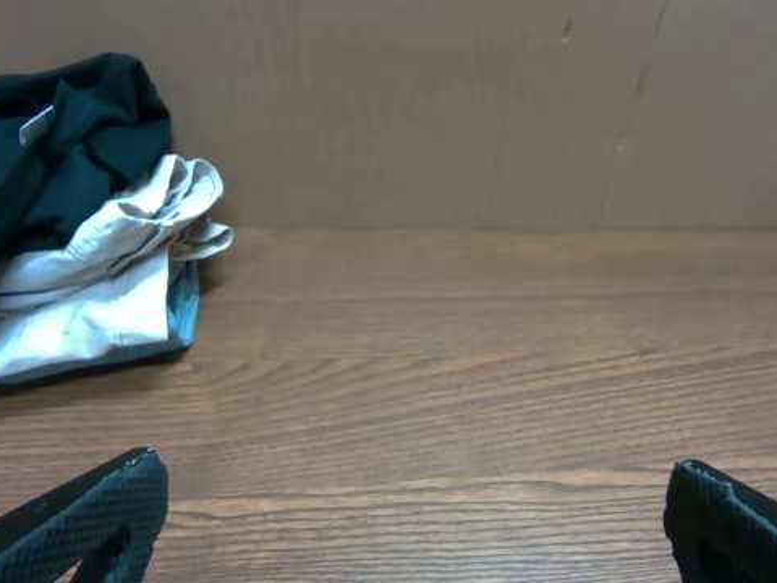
Operator: Tapping the small white tag @ (x=33, y=128) on its right edge sends it which way, away from the centre or toward the centre of the image?
1: toward the centre 2: away from the centre
Robot: 2
Operator: Suppose the small white tag @ (x=33, y=128) and a cup placed at the exact middle of the image trade positions. Which way does the cup travel, right or left?
1: left 2: right
Robot: 1
